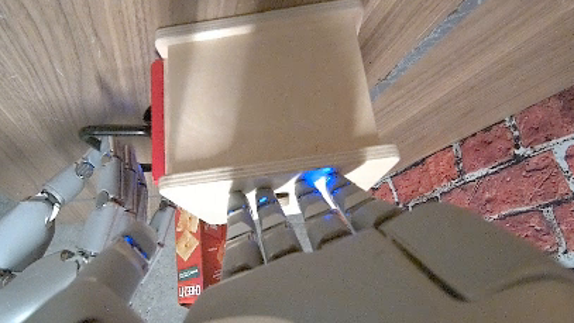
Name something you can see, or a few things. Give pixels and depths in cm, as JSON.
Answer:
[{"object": "box", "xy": [264, 85], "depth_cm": 19.8}, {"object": "handle", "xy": [109, 133], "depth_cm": 24.3}]

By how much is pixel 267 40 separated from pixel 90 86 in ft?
0.56

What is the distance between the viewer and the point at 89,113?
12.02 inches

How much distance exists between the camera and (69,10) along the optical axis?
197 mm

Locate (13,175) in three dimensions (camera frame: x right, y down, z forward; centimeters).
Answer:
(-39.2, 1.8, 41.9)

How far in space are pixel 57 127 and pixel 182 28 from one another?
20.9 cm

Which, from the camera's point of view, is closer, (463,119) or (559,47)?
(559,47)

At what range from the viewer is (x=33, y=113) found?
293mm

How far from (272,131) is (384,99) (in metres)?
0.21

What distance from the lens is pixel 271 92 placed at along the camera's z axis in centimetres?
19.6

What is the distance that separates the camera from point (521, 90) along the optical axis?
1.270ft

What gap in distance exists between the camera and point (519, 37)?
0.29 meters

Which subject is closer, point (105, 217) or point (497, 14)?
point (105, 217)

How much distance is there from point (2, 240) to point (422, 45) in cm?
36.1

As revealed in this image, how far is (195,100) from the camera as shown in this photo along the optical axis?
19.3cm

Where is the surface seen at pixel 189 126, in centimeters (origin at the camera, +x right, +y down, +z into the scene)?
(-5.9, -1.9, 18.6)

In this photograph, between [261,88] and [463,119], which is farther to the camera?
[463,119]

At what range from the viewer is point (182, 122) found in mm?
187
